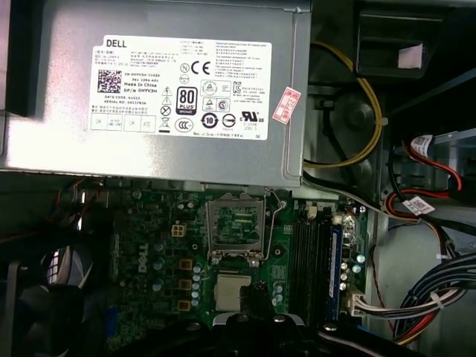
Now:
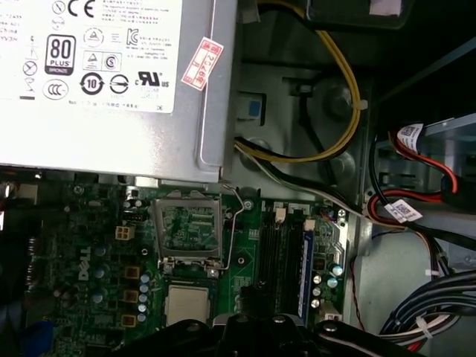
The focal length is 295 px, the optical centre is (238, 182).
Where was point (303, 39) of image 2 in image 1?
[330, 66]
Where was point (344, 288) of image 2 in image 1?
[365, 274]
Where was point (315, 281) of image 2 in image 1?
[342, 267]
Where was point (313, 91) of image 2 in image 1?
[335, 105]
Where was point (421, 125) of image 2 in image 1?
[430, 136]
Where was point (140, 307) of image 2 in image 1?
[193, 294]
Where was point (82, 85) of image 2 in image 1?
[203, 122]
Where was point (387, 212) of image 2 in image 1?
[403, 207]
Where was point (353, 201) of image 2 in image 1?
[371, 199]
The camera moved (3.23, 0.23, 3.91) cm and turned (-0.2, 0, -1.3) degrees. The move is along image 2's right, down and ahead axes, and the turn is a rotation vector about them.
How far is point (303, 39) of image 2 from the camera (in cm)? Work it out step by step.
In image 1: (330, 66)
Lens distortion: small
Corrected for the turn = (330, 66) rotated by (0.2, 0, 1.3) degrees = (333, 67)
Parallax in x = 333 - 303 = 30 px
Pixels from centre = 333 - 238 = 95 px
Depth = (focal length × move right - pixels from centre × move ahead) / parallax = (295 × 3.23 - 95 × 3.91) / 30 = (952.85 - 371.45) / 30 = 581.4 / 30 = 19.4 cm
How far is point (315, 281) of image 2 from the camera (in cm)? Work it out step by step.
In image 1: (342, 267)
Lens distortion: small
Corrected for the turn = (342, 267) rotated by (0.2, 0, 1.3) degrees = (340, 268)
Parallax in x = 340 - 315 = 25 px
Pixels from centre = 340 - 238 = 102 px
Depth = (focal length × move right - pixels from centre × move ahead) / parallax = (295 × 3.23 - 102 × 3.91) / 25 = (952.85 - 398.82) / 25 = 554.03 / 25 = 22.2 cm
